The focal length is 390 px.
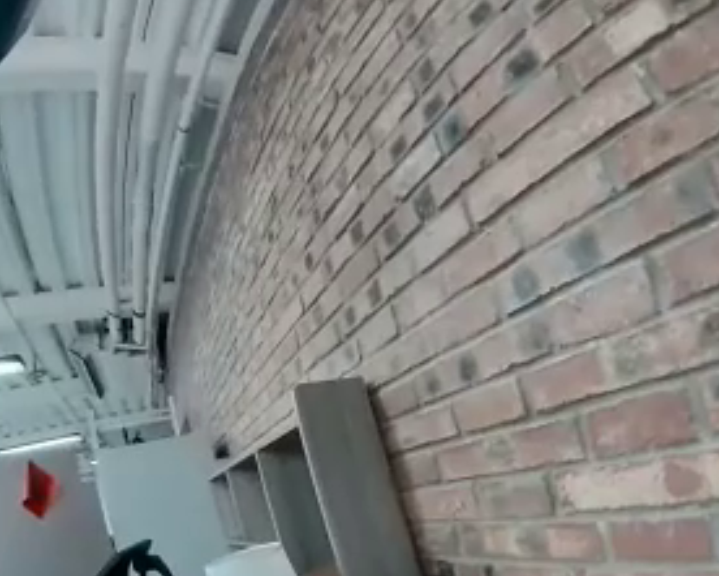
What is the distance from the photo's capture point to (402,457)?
586 millimetres

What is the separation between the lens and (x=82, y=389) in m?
3.879

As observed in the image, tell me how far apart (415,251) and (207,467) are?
1.405 metres

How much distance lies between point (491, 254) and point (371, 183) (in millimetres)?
291

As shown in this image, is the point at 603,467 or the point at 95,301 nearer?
the point at 603,467

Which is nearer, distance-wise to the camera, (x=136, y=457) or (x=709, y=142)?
(x=709, y=142)

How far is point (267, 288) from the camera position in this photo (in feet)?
3.635

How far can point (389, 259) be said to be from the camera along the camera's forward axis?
63.1 centimetres

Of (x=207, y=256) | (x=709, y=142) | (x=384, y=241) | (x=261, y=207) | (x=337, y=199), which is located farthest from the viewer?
(x=207, y=256)

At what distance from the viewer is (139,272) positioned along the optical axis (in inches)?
86.65

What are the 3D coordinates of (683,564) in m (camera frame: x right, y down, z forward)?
(0.291, 0.228, 0.216)

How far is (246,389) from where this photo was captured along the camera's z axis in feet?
4.414

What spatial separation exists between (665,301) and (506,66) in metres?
0.329

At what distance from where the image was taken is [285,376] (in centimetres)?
101.4

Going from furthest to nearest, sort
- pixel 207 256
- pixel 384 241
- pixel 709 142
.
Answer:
pixel 207 256 → pixel 384 241 → pixel 709 142

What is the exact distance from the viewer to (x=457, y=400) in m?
0.488

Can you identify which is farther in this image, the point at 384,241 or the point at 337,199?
the point at 337,199

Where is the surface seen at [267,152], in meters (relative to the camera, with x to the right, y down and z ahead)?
(-0.251, -0.370, 1.128)

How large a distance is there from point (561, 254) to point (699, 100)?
0.191 m

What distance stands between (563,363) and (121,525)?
64.14 inches

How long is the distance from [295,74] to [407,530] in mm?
1037

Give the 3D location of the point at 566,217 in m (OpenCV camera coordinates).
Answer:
(0.200, -0.080, 0.375)

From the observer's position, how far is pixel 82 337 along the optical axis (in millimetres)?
3242
